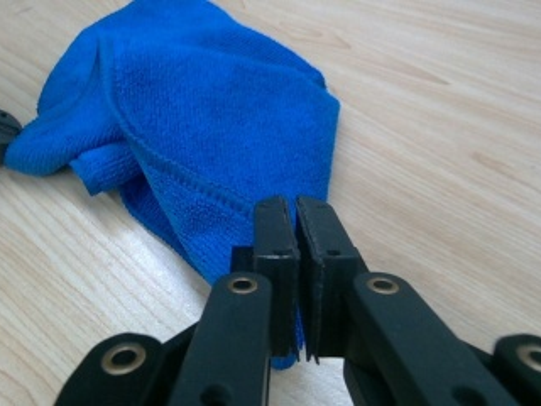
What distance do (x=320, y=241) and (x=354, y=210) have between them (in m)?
0.101

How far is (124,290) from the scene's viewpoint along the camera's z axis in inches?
6.05

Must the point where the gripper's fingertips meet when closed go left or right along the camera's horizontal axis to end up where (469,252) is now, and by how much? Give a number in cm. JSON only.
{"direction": "right", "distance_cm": 8.3}

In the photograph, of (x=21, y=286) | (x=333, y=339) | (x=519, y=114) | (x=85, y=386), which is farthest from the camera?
(x=519, y=114)

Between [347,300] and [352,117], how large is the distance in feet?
0.550

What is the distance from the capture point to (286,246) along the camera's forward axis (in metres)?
0.081

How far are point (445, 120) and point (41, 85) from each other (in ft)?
0.849

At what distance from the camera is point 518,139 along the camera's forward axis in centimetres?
20.9

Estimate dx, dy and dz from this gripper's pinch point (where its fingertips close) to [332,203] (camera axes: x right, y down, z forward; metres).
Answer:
(0.025, -0.006, 0.069)

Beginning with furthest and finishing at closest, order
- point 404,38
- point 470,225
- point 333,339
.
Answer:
point 404,38 > point 470,225 > point 333,339

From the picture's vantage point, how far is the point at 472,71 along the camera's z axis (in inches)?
9.75

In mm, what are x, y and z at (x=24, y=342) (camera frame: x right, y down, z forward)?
(-97, 55, 140)

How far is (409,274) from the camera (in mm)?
159

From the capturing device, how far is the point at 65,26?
0.940 feet

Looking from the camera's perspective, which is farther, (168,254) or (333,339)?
(168,254)

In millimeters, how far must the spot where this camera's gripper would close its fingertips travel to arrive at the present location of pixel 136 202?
95

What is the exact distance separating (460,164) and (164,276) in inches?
6.32

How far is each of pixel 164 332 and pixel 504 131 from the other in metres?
0.210

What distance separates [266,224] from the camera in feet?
0.297

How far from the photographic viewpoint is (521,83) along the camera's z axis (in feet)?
0.788

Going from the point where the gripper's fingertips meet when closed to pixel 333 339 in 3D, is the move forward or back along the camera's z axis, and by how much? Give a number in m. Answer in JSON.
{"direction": "back", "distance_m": 0.035}

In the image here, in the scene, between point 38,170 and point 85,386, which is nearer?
point 85,386

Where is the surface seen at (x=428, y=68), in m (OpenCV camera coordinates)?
(0.106, -0.090, 0.249)

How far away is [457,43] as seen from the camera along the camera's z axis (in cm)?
26.8

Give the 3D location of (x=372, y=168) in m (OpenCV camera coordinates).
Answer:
(0.054, -0.018, 0.196)

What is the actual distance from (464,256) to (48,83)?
9.62 inches

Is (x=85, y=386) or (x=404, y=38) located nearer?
(x=85, y=386)
